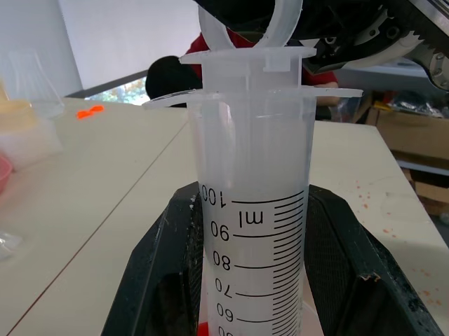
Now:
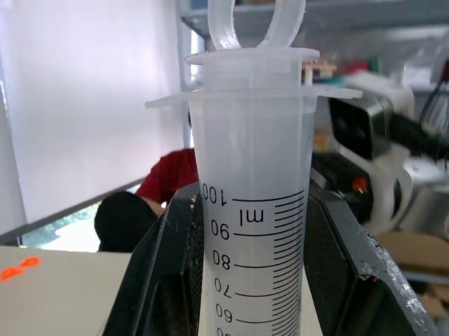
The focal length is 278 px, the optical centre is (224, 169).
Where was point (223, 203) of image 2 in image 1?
moved
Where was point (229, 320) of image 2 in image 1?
moved
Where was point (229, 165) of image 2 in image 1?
moved
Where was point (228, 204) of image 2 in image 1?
moved
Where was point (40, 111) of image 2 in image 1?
out of view
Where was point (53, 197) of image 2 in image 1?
[102, 68]
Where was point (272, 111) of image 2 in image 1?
moved
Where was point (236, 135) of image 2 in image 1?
moved
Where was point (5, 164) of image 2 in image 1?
[57, 28]
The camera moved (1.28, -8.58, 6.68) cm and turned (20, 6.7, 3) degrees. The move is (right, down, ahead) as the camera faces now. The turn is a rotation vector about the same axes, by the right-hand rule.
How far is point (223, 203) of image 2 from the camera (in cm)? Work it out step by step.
In image 1: it moved, so can't triangulate
Depth by eye ~ 7.8 cm
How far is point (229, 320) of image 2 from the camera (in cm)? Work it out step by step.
In image 1: it moved, so can't triangulate
Depth by eye ~ 8.9 cm
